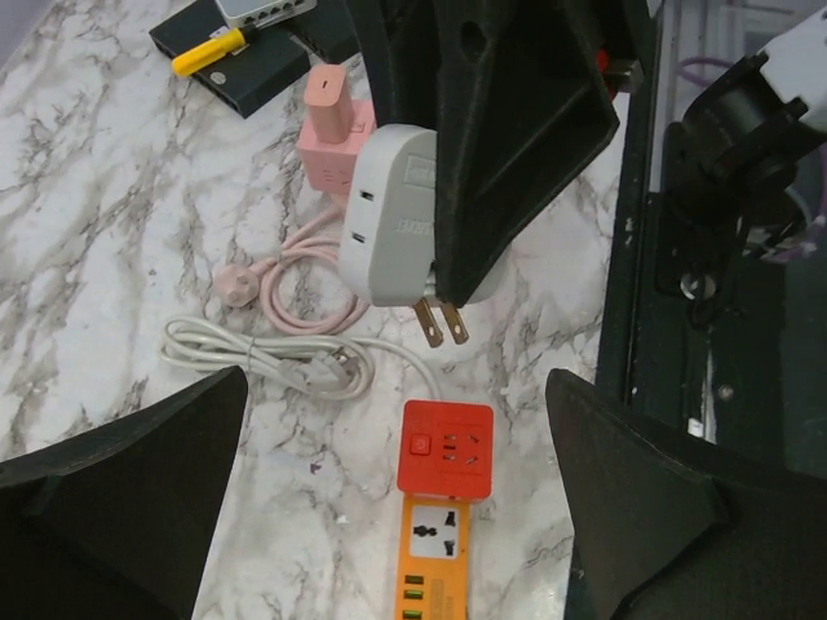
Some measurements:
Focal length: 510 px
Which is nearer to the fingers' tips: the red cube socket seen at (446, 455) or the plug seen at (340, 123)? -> the red cube socket
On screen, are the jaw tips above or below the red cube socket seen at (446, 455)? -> above
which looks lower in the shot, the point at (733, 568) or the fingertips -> the point at (733, 568)
